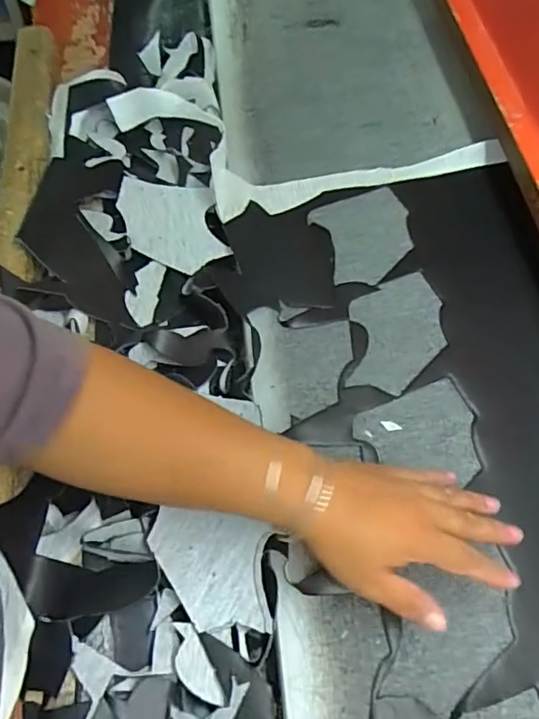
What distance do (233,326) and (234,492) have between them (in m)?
0.237

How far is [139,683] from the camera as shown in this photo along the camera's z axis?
15.63 inches

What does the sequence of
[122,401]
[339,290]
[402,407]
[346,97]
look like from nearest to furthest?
[122,401] → [402,407] → [339,290] → [346,97]

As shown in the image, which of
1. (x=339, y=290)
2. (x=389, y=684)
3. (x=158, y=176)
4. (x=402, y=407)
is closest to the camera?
(x=389, y=684)

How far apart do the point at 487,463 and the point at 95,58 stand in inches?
25.11

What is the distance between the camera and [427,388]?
50.8cm

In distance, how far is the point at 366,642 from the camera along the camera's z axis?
408 millimetres

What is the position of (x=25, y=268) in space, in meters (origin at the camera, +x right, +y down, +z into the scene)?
(-0.223, -0.083, 0.511)

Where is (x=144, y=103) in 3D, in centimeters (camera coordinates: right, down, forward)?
(-13.5, -27.7, 60.5)

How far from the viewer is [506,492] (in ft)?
1.520

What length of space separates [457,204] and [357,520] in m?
0.413

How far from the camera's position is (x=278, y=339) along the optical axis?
0.522 m

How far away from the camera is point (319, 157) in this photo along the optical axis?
62.2 centimetres

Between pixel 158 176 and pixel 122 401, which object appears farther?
pixel 158 176

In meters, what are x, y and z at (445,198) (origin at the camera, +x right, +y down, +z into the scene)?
(0.199, -0.182, 0.631)

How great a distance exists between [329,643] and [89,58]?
69.1 cm

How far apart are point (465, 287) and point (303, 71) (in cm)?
34.3

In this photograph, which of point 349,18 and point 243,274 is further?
point 349,18

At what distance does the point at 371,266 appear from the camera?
1.862ft

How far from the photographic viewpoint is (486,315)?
564 millimetres

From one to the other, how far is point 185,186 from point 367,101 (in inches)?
10.34

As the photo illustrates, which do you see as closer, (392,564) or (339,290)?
(392,564)

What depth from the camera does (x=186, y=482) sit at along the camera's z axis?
0.360 meters
